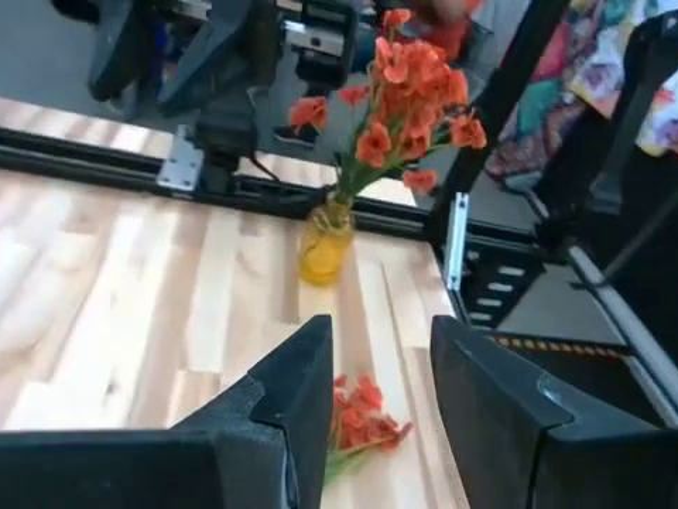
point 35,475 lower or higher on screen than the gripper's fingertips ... lower
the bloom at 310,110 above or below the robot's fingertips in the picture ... above
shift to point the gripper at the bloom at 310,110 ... left 0.040 m; up 0.040 m
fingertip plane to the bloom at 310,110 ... 0.346 m
